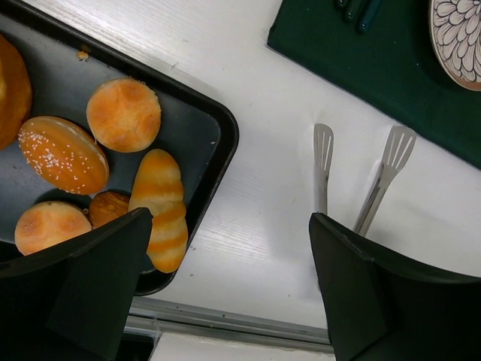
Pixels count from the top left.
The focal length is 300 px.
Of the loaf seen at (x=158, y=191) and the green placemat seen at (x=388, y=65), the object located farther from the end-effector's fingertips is the green placemat.
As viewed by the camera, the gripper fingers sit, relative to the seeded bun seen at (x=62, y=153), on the right.
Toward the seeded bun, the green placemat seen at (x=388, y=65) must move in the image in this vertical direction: down.
